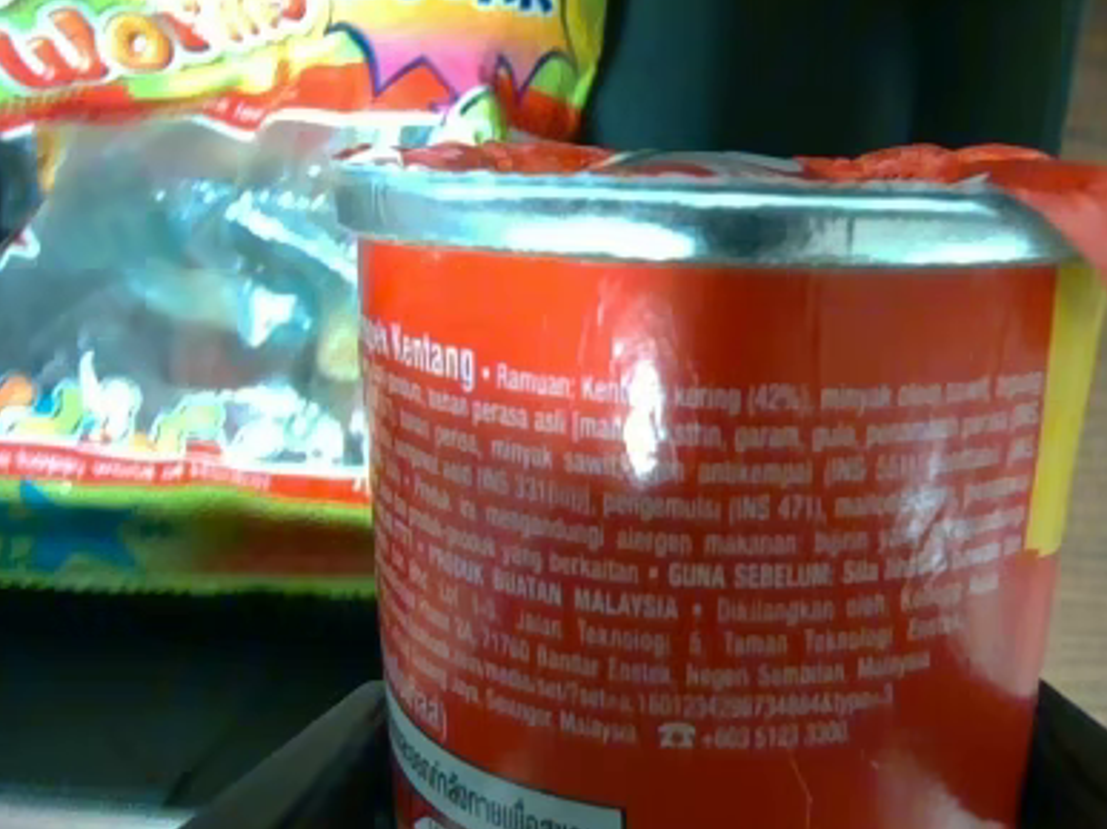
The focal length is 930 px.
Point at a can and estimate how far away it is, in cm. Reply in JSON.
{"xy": [696, 475], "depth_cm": 5.8}
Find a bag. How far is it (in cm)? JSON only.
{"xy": [153, 333], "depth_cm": 16.4}
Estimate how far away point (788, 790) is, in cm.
6.4
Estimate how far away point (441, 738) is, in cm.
7.0
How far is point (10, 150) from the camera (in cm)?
16.8
